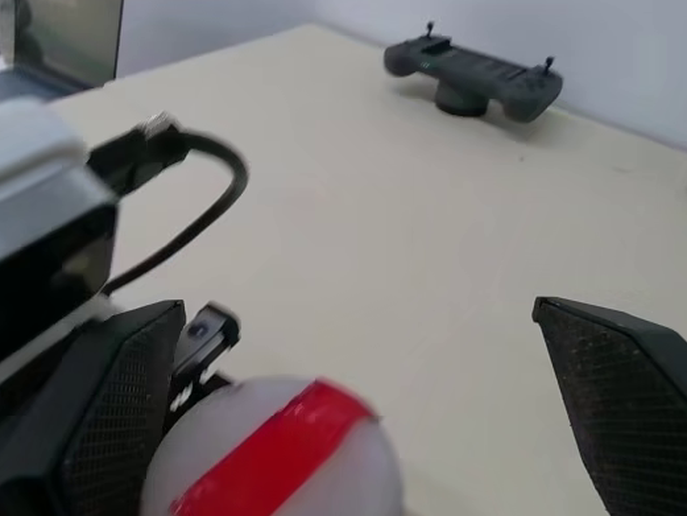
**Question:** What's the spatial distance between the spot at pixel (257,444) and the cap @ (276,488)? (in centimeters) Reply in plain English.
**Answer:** distance from the spot at pixel (257,444) to the cap @ (276,488) is roughly 0.8 centimeters

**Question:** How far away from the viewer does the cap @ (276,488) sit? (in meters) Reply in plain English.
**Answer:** Looking through the camera, the cap @ (276,488) is about 0.079 meters away.

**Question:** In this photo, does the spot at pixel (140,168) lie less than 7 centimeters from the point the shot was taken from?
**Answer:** no

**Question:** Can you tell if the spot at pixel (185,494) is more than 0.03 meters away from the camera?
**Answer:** yes

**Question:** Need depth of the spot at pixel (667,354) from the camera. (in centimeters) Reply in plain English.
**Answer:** In camera coordinates, the spot at pixel (667,354) has a depth of 7.4 centimeters.

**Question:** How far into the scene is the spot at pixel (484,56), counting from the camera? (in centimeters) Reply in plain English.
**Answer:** Seen from the camera, the spot at pixel (484,56) lies at a depth of 64.1 centimeters.

